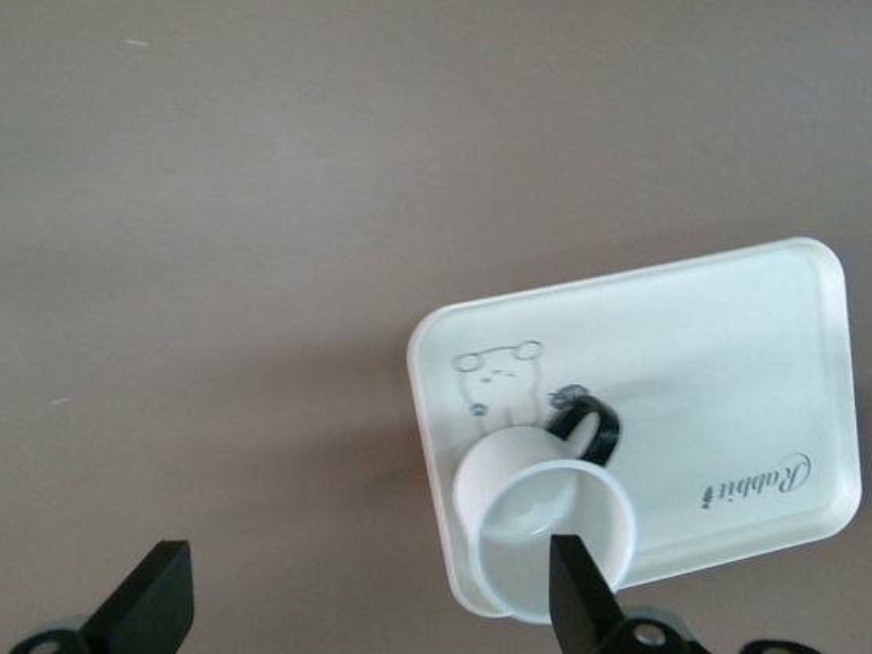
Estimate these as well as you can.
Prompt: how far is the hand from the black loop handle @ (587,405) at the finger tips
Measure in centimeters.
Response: 26.6 centimeters

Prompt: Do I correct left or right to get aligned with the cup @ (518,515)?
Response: Right

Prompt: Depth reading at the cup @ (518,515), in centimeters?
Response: 41.9 centimeters

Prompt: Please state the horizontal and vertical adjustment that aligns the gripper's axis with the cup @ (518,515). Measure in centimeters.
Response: Right 8.3 centimeters, then down 9.3 centimeters

